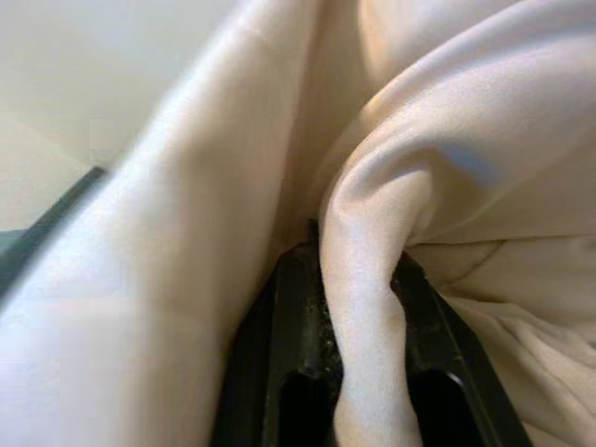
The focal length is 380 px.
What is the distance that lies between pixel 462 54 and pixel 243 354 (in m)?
0.06

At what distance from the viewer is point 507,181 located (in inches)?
2.73

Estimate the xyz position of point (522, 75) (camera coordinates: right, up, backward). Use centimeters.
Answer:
(3.6, 2.3, -6.1)

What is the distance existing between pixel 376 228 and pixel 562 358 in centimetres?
5.7

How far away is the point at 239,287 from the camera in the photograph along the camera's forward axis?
0.07m

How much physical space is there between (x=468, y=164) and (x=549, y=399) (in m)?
0.05

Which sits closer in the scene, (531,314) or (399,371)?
(399,371)

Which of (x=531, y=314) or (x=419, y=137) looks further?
(x=531, y=314)

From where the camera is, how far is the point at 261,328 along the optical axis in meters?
0.06

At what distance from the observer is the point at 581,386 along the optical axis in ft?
0.25

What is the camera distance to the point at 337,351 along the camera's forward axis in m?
0.06

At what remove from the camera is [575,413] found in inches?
2.88

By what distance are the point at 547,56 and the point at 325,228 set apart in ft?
0.15

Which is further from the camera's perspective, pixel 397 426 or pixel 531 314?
pixel 531 314

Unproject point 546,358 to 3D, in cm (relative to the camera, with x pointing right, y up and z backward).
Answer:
(5.4, -3.1, -8.2)

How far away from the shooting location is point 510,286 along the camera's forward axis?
91mm

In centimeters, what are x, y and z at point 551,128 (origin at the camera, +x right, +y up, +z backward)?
(4.2, 1.5, -6.2)

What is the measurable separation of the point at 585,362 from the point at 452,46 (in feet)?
0.23

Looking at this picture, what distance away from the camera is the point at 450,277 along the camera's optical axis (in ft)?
0.31

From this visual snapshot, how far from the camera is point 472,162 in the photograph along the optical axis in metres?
0.07
